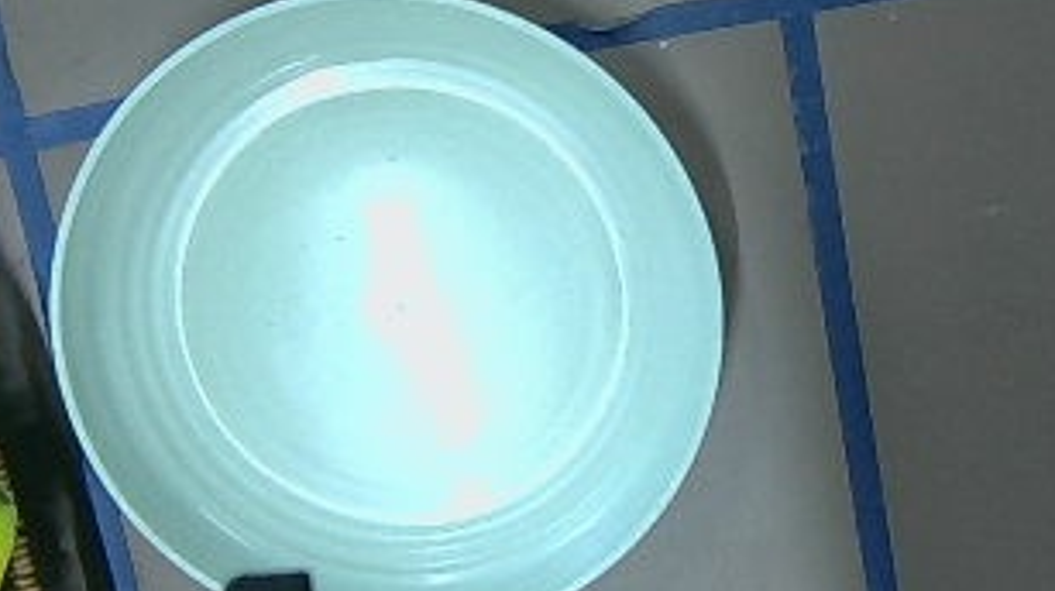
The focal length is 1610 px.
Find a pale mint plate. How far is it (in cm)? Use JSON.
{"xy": [386, 307], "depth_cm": 48.5}
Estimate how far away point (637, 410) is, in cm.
48.2
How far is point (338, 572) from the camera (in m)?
0.492
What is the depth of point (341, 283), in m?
0.484
